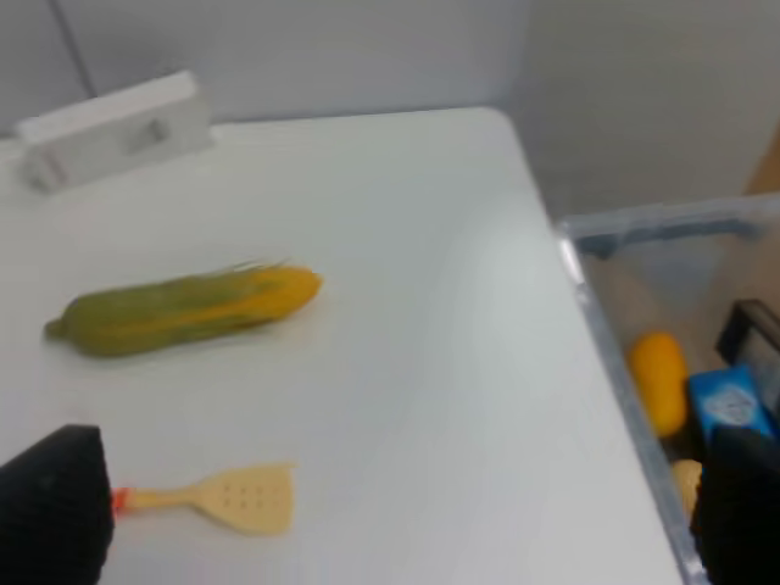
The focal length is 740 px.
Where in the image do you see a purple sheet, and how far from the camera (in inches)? Not in frame
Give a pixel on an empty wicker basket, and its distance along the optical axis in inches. Empty wicker basket not visible
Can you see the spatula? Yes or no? Yes
